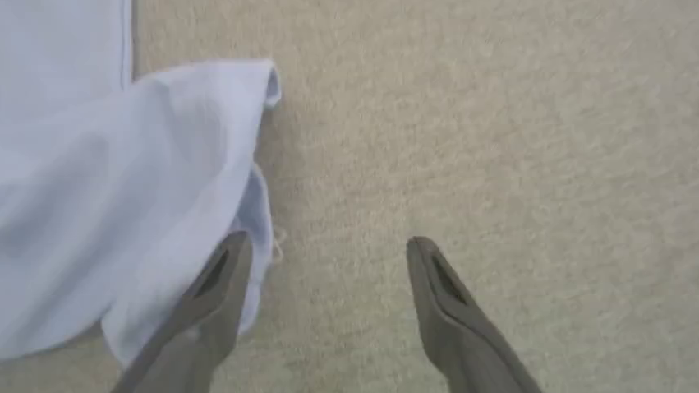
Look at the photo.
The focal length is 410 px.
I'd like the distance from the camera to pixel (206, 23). Approximately 17 cm.
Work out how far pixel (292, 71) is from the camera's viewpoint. Approximately 16 cm.
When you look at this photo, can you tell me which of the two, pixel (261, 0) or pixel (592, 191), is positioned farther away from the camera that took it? Pixel (261, 0).
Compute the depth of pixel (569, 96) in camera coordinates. Approximately 15 cm.
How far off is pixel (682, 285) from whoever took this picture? Approximately 13 cm.
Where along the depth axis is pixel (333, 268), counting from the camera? Approximately 14 cm.
